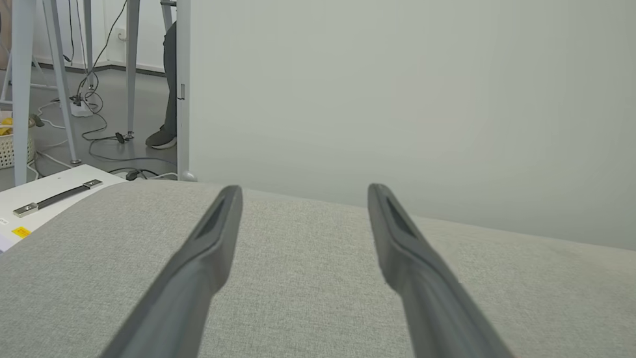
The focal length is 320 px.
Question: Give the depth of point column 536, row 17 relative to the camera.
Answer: 536 mm

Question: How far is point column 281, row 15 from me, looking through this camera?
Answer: 561 mm

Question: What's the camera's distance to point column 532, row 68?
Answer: 569 mm

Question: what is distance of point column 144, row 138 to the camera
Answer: 1411 mm

